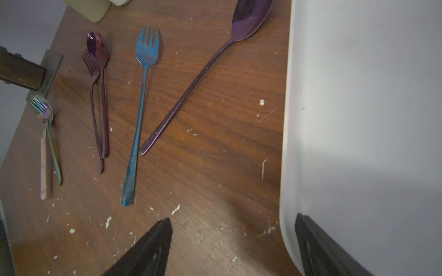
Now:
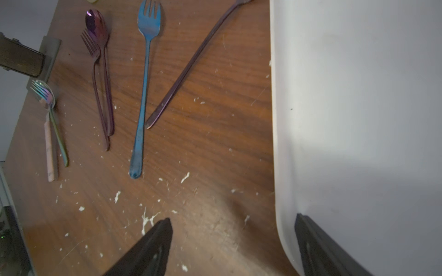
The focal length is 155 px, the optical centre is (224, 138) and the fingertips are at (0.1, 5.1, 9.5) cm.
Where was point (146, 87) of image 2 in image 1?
[142, 114]
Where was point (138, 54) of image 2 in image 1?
[136, 79]
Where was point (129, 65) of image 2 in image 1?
[126, 88]
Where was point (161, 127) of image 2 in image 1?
[155, 154]
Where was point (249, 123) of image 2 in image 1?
[240, 161]
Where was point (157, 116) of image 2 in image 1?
[151, 144]
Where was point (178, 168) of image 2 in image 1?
[169, 199]
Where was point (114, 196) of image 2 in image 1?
[105, 221]
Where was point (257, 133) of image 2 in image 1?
[247, 171]
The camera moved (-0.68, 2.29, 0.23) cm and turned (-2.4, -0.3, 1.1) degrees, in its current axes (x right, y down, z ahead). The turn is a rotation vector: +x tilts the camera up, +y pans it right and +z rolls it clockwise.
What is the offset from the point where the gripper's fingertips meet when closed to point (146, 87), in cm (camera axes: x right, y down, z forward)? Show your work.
Match in image 1: (142, 114)
Lens distortion: small, but non-square pixels can throw off triangulation
Estimated depth ≈ 19.5 cm
Right of the camera ≈ -9.8 cm
Down from the camera ≈ -6.0 cm
From the fingertips = (right, down, depth) - fingertips = (-9.8, -6.0, 19.5) - (0.1, 5.1, 9.5) = (-9.9, -11.1, 10.0) cm
Would closing now pinch that exact spot? no
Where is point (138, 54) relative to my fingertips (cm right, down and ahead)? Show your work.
Match in image 1: (136, 79)
Lens distortion: small, but non-square pixels can throw off triangulation
Estimated depth ≈ 21.6 cm
Right of the camera ≈ -11.9 cm
Down from the camera ≈ -10.9 cm
From the fingertips = (right, down, depth) - fingertips = (-11.9, -10.9, 21.6) - (0.1, 5.1, 9.5) = (-12.0, -16.0, 12.1) cm
Would closing now pinch that exact spot? no
